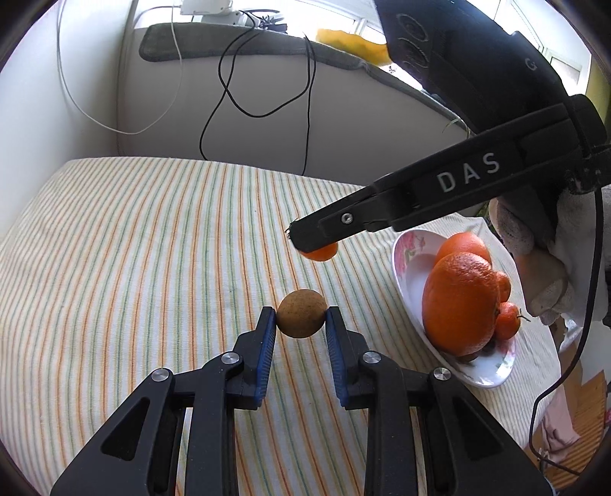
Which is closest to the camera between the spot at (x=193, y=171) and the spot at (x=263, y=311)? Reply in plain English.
I'd say the spot at (x=263, y=311).
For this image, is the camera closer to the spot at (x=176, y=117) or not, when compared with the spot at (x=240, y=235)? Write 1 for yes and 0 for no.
0
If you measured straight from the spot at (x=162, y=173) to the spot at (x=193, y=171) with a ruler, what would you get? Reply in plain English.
Close to 0.035m.
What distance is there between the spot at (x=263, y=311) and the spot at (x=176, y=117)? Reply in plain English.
My estimate is 0.413m.
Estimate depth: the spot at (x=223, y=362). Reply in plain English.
It's about 0.076m away.
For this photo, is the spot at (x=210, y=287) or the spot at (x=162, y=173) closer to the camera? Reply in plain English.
It's the spot at (x=210, y=287).
